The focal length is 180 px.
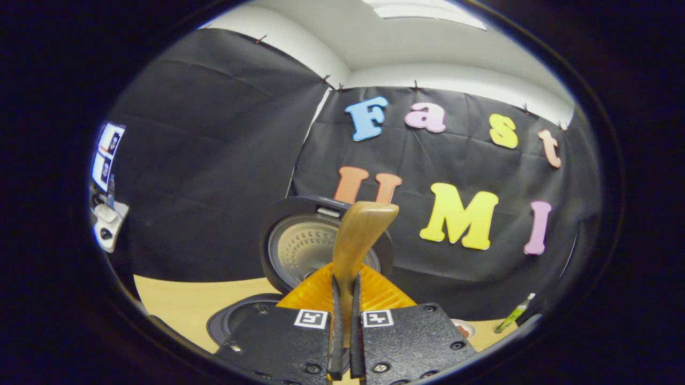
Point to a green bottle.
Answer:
(514, 316)

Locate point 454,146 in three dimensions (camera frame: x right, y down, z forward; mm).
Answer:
(606, -305, 742)

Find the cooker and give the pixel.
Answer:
(223,322)

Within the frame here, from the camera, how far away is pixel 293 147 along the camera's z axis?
3.240 feet

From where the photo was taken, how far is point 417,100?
34.82 inches

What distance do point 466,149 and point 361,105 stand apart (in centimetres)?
72.5

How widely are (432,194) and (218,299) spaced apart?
3.302 ft

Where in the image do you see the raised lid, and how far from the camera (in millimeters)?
(305,246), 250 millimeters

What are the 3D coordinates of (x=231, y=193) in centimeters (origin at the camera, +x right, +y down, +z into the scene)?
(-63.2, -2.1, 83.8)

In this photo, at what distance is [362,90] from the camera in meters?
1.013

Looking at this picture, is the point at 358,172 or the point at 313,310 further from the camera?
the point at 358,172

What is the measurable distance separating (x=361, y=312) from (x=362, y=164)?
33.14 inches

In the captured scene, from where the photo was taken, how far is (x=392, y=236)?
0.726 metres

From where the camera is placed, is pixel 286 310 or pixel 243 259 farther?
pixel 243 259

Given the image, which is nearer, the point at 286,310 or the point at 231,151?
the point at 286,310

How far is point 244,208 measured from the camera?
0.902 meters

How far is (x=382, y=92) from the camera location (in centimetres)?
97.1

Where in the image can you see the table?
(171, 299)

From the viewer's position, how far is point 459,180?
2.302 ft

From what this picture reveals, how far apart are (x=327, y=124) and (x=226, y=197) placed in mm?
789

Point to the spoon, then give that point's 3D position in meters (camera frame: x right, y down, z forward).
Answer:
[356, 240], at (0.008, 0.031, 0.101)

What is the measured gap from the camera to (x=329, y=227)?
230 mm
